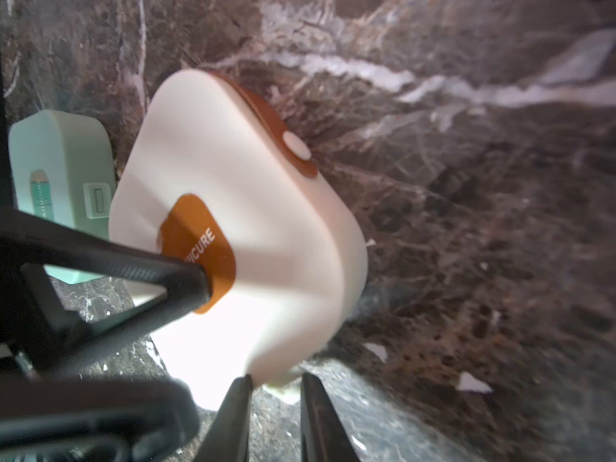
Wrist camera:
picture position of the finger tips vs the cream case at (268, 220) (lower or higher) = Lower
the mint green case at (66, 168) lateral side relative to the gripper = Left
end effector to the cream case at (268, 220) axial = 13 millimetres
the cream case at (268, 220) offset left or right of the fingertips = Left: 3 millimetres
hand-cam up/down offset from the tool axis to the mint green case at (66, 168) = Up: 50 millimetres
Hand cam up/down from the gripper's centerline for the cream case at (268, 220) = Up
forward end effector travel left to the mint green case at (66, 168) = 93 millimetres
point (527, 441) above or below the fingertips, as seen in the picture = Below
